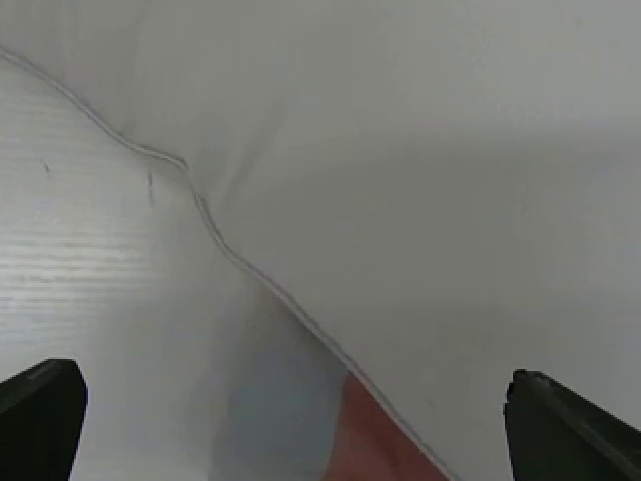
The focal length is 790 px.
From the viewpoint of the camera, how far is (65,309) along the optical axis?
347mm

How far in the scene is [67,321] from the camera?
1.139 ft

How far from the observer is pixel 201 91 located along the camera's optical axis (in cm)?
36.1

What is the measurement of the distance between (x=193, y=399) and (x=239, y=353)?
3.0 centimetres

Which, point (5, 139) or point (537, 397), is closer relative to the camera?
point (537, 397)

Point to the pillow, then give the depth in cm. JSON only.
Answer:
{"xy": [543, 71], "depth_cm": 39.1}

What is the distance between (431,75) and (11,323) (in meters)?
0.223

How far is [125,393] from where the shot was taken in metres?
0.350

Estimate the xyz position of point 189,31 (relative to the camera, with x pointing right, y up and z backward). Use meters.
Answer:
(-0.059, 0.094, -0.362)

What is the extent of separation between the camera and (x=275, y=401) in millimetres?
363

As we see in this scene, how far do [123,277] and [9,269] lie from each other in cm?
4.9

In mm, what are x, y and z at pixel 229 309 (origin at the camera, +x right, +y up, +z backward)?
(-42, -32, -361)

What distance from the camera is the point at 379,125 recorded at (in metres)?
0.368

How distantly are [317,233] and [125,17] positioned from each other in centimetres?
12.9

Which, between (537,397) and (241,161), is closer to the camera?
(537,397)

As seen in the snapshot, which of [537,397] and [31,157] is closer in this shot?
[537,397]

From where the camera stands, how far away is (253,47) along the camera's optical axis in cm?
36.5

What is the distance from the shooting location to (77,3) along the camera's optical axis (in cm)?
35.3
